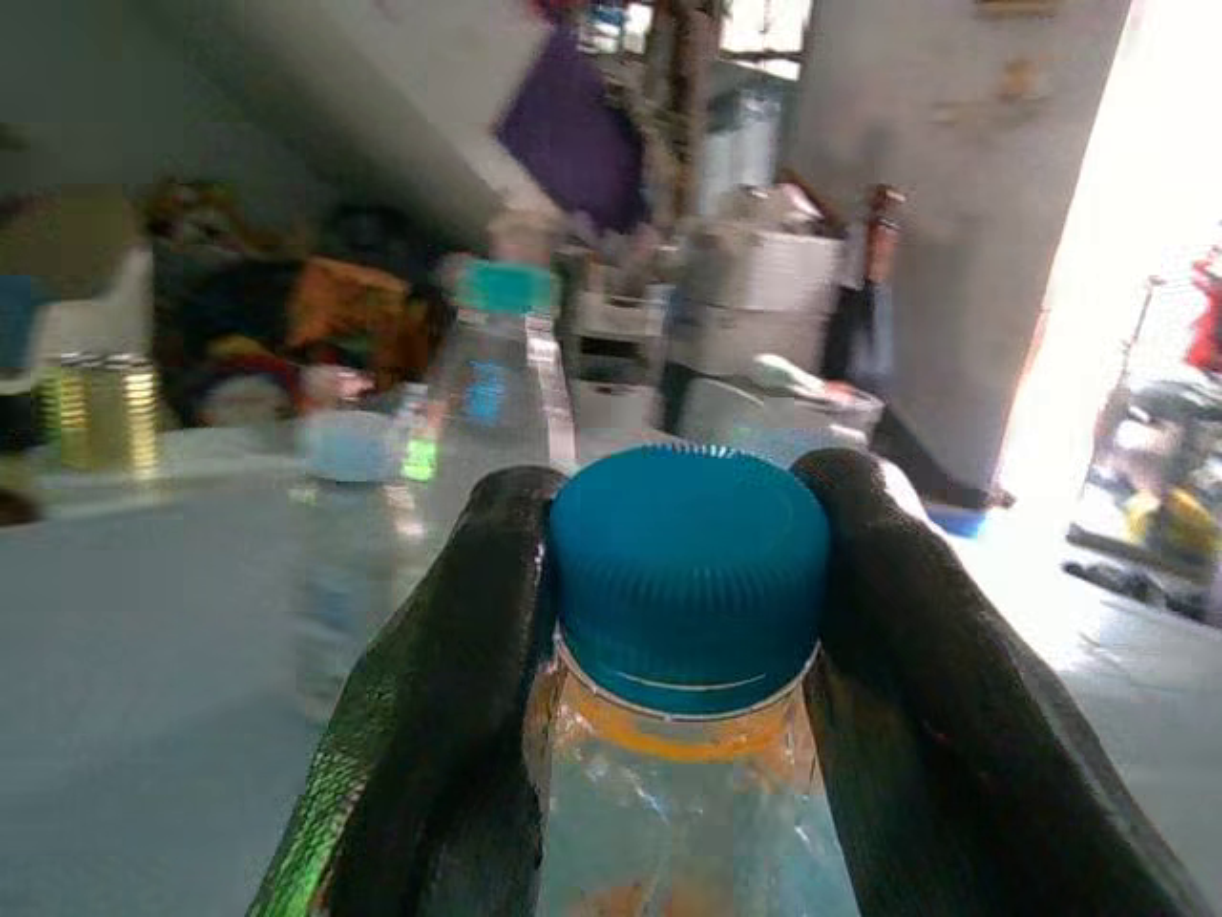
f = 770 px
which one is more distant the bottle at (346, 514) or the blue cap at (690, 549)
bottle
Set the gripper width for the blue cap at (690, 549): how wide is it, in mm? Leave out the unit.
27
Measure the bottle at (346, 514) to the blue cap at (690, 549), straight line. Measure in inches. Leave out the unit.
10.2
